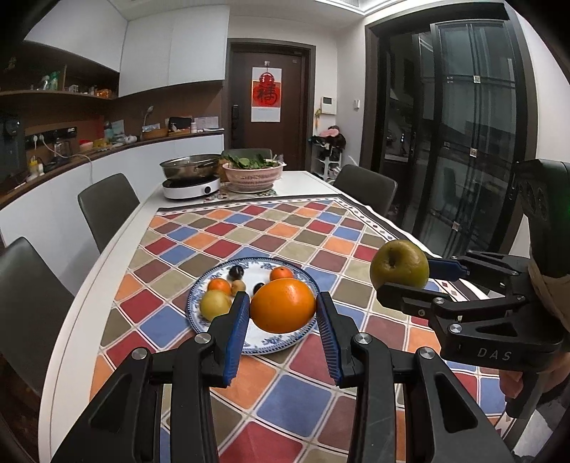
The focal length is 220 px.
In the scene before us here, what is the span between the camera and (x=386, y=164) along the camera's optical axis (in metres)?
1.973

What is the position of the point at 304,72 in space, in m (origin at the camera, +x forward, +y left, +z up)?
(1.961, -0.254, 1.961)

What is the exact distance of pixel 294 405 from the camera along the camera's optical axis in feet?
0.663

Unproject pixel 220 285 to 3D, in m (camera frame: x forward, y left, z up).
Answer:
(0.339, 0.100, -0.069)

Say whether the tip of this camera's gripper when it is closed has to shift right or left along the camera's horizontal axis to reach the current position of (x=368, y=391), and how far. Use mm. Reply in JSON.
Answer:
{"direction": "right", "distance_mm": 26}

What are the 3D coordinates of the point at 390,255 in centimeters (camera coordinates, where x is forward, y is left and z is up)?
(15.0, -8.0, -1.0)

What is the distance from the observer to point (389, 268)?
147 mm

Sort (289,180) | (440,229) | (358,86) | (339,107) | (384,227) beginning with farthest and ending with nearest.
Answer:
(339,107) → (358,86) → (440,229) → (289,180) → (384,227)

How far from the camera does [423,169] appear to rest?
134.9 centimetres

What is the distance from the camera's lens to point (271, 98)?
2.077m

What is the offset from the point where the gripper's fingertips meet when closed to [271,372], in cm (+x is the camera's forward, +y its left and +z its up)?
(11.2, 1.4, -13.0)

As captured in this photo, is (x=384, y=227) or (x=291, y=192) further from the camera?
(x=291, y=192)

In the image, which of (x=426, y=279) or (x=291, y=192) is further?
(x=291, y=192)

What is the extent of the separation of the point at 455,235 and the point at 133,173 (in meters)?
2.628

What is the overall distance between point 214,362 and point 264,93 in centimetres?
259.7

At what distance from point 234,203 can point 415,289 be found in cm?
70.6

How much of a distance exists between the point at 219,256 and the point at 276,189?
0.536 m

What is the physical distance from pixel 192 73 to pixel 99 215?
1535mm

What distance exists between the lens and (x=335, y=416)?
0.612ft

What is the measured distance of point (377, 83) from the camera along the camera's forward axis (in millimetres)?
1493

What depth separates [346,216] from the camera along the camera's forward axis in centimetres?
68.8

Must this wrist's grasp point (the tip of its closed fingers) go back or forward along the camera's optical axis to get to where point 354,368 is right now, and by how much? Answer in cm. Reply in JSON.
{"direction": "back", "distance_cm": 6.6}

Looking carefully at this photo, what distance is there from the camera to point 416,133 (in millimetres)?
1308

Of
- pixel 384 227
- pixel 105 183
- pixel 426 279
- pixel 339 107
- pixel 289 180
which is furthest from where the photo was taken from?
pixel 339 107

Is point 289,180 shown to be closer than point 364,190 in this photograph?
No

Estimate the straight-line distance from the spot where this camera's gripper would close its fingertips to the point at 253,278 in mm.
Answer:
277

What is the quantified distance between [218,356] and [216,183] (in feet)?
2.766
